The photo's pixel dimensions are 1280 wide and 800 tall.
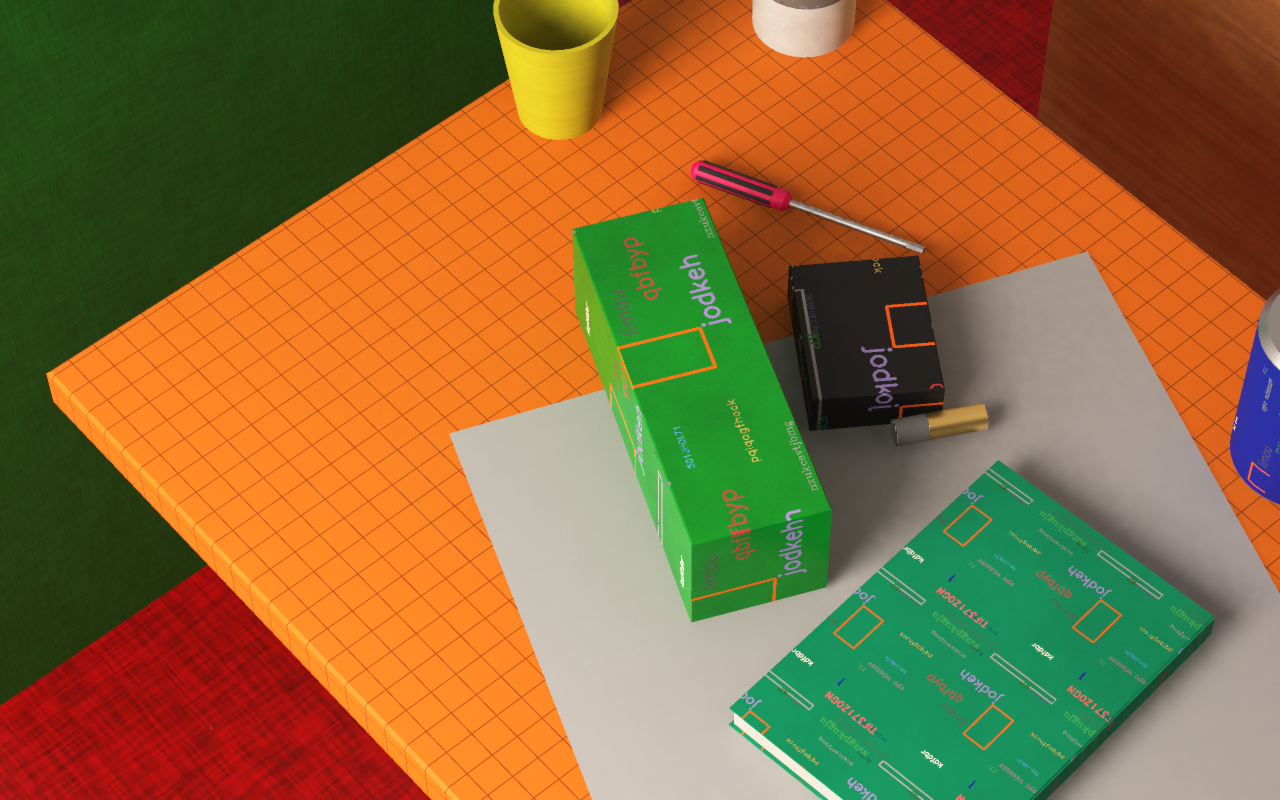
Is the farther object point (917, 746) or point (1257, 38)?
point (1257, 38)

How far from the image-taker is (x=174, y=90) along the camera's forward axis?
6.660 ft

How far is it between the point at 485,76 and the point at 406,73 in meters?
0.08

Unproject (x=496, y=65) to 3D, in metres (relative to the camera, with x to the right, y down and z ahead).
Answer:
(-0.101, -0.236, 2.258)

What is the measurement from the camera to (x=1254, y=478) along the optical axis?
1.65m

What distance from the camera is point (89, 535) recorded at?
2.28m

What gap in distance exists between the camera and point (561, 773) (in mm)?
1569

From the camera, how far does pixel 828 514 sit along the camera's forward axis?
62.13 inches

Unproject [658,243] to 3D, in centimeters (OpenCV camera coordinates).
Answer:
(1.0, -8.2, 167.6)

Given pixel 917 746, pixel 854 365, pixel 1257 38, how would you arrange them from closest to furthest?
pixel 917 746
pixel 854 365
pixel 1257 38

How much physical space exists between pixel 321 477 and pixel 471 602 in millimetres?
113

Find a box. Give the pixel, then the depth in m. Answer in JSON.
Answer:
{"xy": [864, 342], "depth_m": 1.691}

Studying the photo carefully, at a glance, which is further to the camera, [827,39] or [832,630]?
[827,39]

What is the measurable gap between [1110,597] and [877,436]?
15.9 cm

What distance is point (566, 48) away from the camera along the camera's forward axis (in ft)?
5.98

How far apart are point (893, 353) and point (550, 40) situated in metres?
0.29

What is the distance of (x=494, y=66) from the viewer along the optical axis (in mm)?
2257

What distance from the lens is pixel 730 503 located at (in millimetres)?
1577
